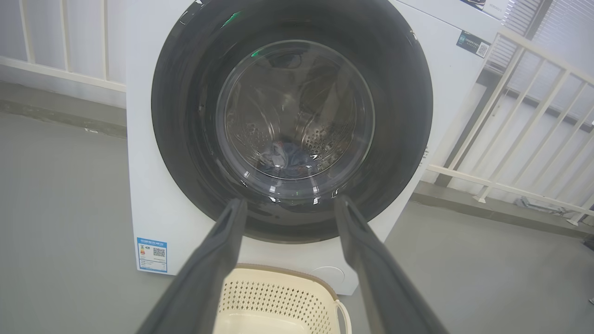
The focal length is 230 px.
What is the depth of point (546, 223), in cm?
159.4
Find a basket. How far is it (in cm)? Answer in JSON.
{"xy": [277, 300], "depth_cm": 56.2}
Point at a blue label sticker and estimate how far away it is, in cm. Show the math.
Location: (151, 247)
Opposite edges: (138, 255), (166, 255)
Size in the image = 166 - 138 = 28 px
Physical size: about 6.8 cm
Depth = focal length * physical size / size in the image = 230 * 6.8 / 28 = 55.9 cm
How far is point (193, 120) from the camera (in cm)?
38.4
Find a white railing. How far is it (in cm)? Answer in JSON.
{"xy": [492, 182], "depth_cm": 162.0}
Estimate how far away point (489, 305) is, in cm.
82.0
